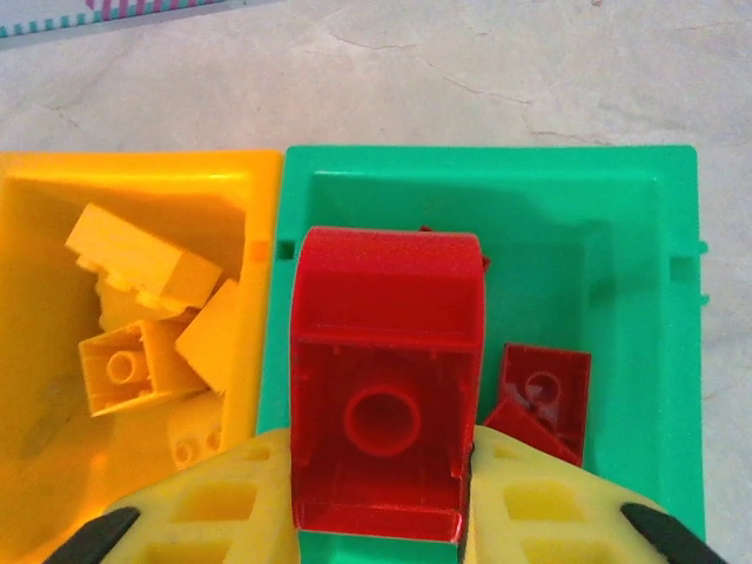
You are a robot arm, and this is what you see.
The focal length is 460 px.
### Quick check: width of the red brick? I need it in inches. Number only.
1.2

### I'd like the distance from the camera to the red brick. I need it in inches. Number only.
3.0

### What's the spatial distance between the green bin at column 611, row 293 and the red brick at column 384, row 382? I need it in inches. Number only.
4.8

